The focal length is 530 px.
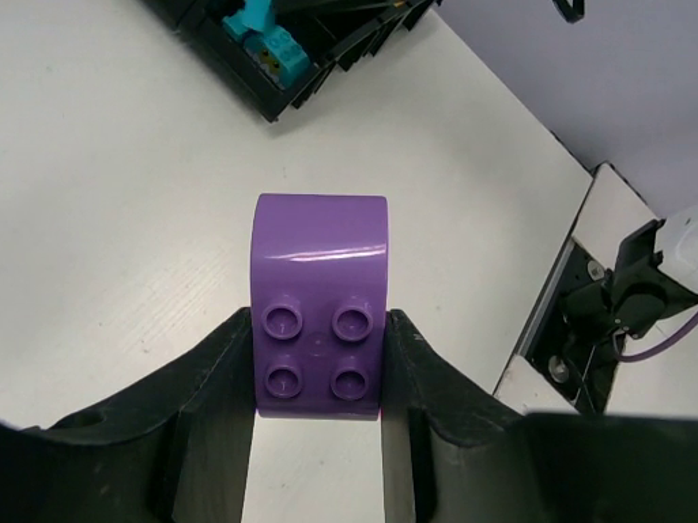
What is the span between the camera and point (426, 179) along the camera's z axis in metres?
0.59

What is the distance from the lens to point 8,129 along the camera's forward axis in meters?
0.39

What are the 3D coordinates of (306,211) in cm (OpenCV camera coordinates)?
(-1.0, -1.2, 12.4)

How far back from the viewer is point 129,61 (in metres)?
0.46

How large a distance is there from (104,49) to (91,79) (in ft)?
0.12

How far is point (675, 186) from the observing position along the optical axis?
0.76m

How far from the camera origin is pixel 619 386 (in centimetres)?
61.1

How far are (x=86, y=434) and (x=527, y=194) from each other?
66.2 cm

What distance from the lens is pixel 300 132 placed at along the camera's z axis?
0.52 m

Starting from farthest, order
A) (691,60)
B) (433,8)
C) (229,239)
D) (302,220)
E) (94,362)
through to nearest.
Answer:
(433,8) → (691,60) → (229,239) → (94,362) → (302,220)

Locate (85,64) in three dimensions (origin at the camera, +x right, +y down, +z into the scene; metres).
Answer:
(-0.221, -0.165, 0.436)

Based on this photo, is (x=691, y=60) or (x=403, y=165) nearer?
(x=403, y=165)

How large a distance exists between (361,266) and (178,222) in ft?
1.11

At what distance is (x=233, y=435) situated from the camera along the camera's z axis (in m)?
0.11

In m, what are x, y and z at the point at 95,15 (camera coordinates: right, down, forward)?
(-0.223, -0.217, 0.459)

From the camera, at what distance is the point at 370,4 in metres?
0.45

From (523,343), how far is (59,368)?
0.43 metres

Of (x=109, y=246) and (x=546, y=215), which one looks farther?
(x=546, y=215)

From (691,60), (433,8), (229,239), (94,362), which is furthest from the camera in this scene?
(433,8)

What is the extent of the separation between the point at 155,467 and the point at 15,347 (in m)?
0.34

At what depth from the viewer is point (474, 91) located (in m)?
0.70

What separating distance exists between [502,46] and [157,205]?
22.39 inches

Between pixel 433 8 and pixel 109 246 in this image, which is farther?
pixel 433 8
